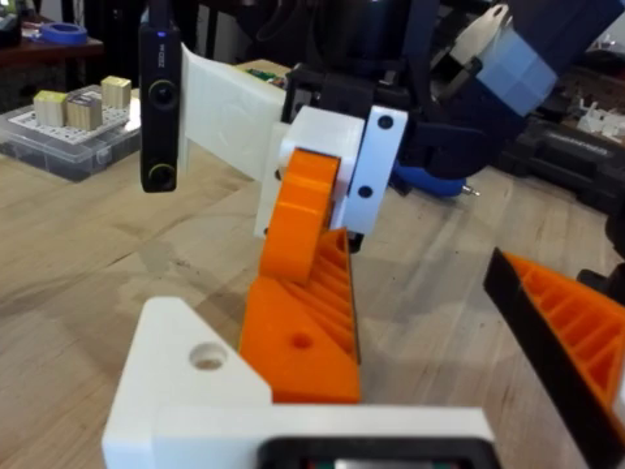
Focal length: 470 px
The camera is separated from the orange ribbed wedge at column 300, row 331 by 10.1 centimeters.
The camera is separated from the spot at column 302, row 301 by 11.6 centimeters.
The camera is separated from the spot at column 129, row 106 by 58.3 centimeters.
The camera is separated from the spot at column 531, row 94 by 31.3 centimeters.
The camera is separated from the spot at column 425, row 31 by 26.3 centimeters.
The camera is separated from the spot at column 496, row 69 by 30.7 centimeters.
Looking through the camera, the spot at column 149, row 73 is about 25.4 centimeters away.
